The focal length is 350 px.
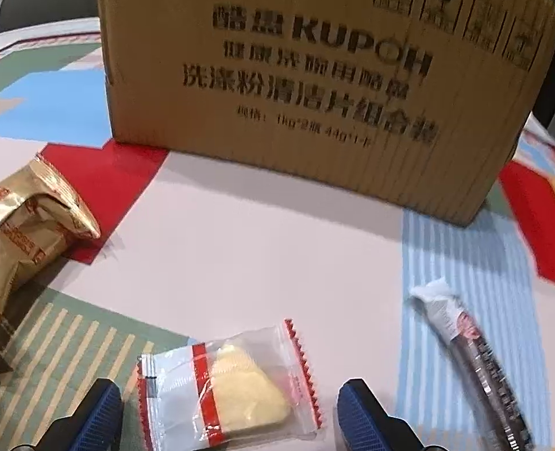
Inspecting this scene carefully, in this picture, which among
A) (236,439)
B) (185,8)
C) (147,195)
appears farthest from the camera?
(147,195)

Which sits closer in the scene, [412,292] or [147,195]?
[412,292]

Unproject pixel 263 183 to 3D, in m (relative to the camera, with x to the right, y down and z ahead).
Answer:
(-0.008, -0.024, 0.202)

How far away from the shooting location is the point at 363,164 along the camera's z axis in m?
0.190

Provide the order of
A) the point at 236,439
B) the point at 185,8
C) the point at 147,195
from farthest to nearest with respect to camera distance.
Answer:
the point at 147,195 → the point at 185,8 → the point at 236,439

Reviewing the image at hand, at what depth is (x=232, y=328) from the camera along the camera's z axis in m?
0.136

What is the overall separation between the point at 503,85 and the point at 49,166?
0.742ft

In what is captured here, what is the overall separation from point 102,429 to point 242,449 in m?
0.048

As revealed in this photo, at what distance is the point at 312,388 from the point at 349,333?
0.114 ft

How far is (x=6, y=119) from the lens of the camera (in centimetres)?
24.3

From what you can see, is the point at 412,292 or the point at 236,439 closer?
the point at 236,439

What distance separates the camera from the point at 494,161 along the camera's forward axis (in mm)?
165

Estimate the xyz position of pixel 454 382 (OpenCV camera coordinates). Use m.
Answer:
(0.081, 0.065, 0.132)

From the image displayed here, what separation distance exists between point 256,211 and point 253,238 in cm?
1.9

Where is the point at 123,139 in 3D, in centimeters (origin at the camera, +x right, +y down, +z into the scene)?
(-9.6, -5.8, 20.9)

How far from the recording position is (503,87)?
0.138 meters

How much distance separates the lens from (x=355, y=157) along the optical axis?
188 mm

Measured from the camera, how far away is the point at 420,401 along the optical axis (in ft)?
0.406

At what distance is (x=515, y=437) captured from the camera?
0.329ft

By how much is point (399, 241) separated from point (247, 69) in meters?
0.119

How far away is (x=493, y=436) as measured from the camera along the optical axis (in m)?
0.108

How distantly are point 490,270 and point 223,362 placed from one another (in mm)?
166
